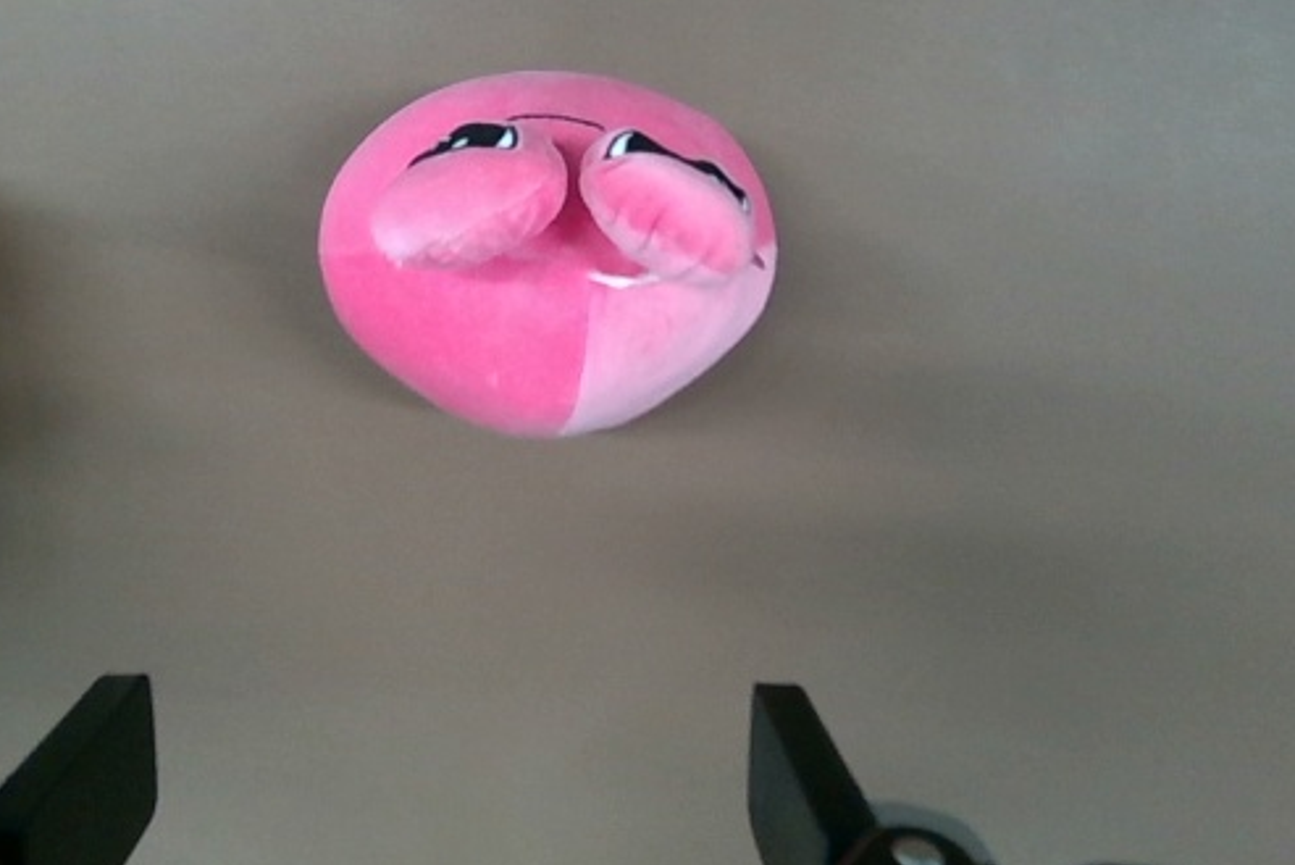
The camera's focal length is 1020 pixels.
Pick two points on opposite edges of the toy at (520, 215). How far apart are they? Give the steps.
Actual span ≈ 15.3 cm
Opposite edges: (411, 106), (688, 383)
Apparent span = √((688 - 411)² + (383 - 106)²) = 392 px
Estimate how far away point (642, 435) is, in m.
0.503
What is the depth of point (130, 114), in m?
0.478
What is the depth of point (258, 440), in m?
0.510
